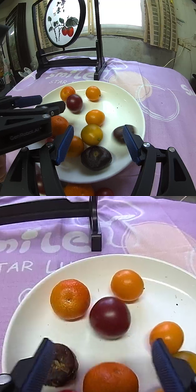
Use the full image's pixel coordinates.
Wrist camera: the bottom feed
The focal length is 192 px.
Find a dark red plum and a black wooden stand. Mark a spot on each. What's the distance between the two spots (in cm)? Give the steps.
Dark red plum: pixel (110, 318), depth ≈ 18.3 cm
Black wooden stand: pixel (11, 214), depth ≈ 31.1 cm
Offset in the image plane ≈ 24.9 cm
Depth offset = 31.1 - 18.3 = 12.8 cm
Total distance = √(offset in the image plane² + depth offset²) = √(24.9² + 12.8²) = 28.0 cm
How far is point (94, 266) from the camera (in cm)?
24.2
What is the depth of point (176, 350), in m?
0.170
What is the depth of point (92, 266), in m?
0.242
